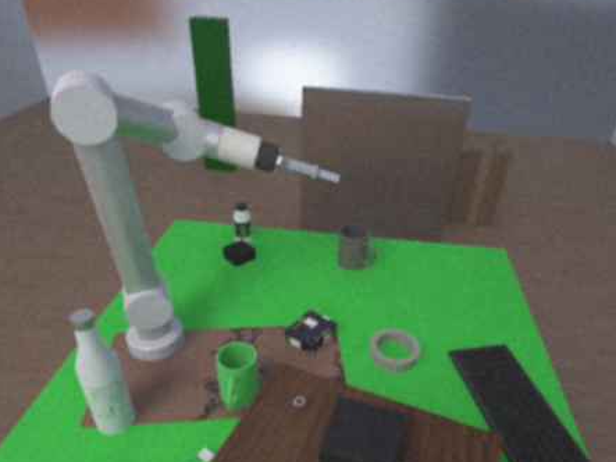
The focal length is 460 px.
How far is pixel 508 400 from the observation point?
0.81 metres

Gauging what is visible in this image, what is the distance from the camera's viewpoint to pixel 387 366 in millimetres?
881

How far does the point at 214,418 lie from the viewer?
0.79 metres

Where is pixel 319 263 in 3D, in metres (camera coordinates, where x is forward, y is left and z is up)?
(1.210, -0.029, -0.089)

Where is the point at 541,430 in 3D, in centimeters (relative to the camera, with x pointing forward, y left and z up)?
(75.1, -40.0, -34.3)

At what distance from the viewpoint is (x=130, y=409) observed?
763 mm

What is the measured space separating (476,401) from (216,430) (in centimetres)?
46.7

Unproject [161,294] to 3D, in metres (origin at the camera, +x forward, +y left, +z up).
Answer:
(0.851, 0.266, -0.118)

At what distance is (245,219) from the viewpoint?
125.6 cm

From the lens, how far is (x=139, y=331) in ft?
2.94

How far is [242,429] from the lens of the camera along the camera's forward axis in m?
0.52

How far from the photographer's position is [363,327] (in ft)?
3.27

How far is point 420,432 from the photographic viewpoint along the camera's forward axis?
519 mm
